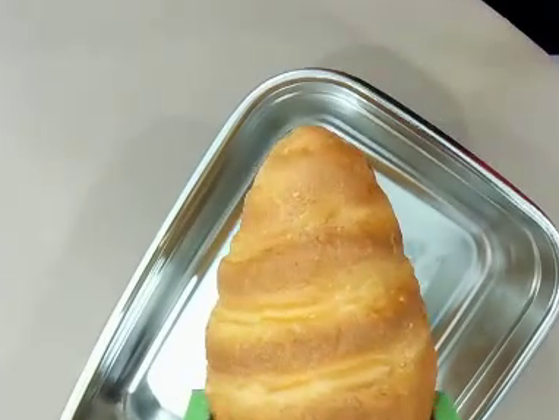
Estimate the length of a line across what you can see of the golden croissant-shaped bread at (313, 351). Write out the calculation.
Physical size: about 5.5 cm
Endpoints: (207, 351), (433, 351)
Size in the image = 433 - 207 = 226 px
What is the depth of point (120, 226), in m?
0.214
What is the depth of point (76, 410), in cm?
17.3
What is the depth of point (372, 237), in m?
0.119
